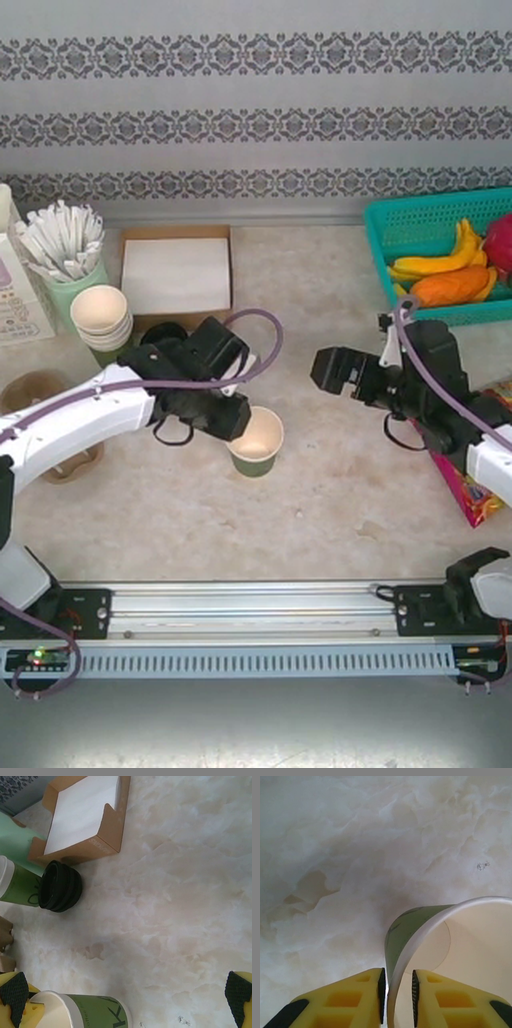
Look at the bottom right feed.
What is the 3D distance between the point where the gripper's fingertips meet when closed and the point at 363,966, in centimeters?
10.1

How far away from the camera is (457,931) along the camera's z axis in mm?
178

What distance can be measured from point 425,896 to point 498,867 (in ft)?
0.268

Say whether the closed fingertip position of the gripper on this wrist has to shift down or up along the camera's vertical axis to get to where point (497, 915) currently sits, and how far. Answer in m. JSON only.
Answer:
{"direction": "up", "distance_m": 0.028}

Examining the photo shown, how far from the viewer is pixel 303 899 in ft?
0.585

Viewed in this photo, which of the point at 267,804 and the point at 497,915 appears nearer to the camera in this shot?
the point at 497,915

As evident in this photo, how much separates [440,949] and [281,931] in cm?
14.1

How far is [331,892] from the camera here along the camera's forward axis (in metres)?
0.181

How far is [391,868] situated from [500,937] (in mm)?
106

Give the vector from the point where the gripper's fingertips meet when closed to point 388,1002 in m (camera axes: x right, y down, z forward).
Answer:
(-0.005, 0.004, -0.015)

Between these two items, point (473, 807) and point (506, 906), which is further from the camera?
point (473, 807)

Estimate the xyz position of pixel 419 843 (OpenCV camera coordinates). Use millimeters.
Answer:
(31, -54, 189)

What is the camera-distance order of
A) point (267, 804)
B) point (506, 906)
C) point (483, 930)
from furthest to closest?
1. point (267, 804)
2. point (483, 930)
3. point (506, 906)

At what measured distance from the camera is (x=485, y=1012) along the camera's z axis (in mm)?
58

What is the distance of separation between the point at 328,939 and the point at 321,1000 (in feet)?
0.395

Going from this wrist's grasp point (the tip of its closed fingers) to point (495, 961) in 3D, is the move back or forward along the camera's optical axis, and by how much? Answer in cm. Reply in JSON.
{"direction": "forward", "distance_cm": 3.7}

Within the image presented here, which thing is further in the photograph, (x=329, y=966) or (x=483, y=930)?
(x=329, y=966)

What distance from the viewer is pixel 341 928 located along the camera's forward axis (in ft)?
0.603

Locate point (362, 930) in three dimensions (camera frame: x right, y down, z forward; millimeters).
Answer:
(-21, 26, 186)

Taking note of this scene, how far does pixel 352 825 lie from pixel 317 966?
5.00 inches

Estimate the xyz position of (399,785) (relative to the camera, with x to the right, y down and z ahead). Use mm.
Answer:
(13, -104, 184)

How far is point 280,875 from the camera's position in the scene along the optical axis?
175 mm

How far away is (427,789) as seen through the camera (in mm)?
187

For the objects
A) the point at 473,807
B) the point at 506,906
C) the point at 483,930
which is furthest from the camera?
the point at 473,807

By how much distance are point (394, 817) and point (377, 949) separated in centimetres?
12.0

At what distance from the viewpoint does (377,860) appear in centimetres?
18.5

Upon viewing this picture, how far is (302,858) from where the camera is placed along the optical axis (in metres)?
0.177
